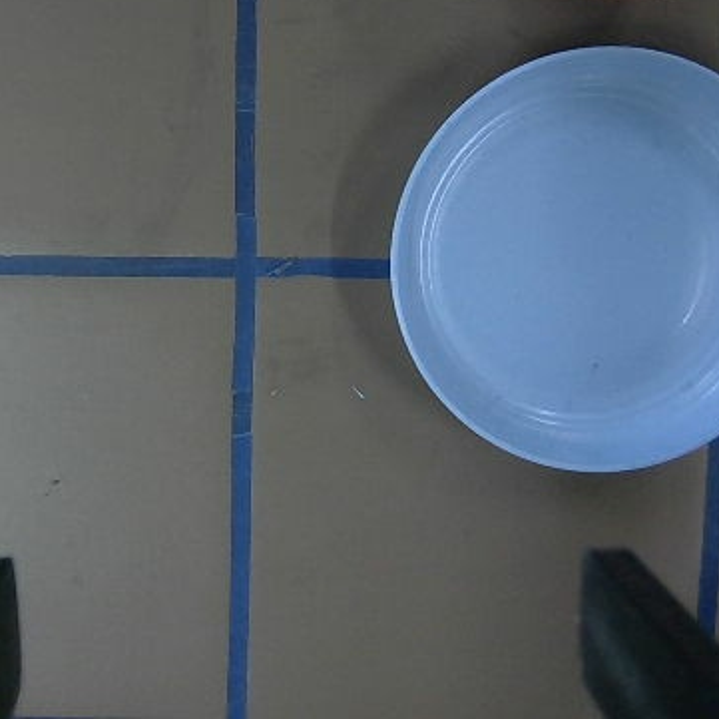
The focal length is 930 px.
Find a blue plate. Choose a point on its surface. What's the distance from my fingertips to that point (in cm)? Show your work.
Where the fingertips would meet: at (293, 574), depth ~ 16.0 cm
Blue plate: at (604, 255), depth ~ 45.6 cm
Ahead = object depth - fingertip depth = 45.6 - 16.0 = 29.6 cm
Right of the fingertips ~ 17.5 cm
Down from the fingertips ~ -5.0 cm
Total distance = sqrt(ahead**2 + right**2 + down**2) = sqrt(29.6**2 + 17.5**2 + (-5.0)**2) = 34.7 cm
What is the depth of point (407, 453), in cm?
46.6
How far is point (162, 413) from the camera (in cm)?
46.6
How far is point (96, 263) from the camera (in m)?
0.461
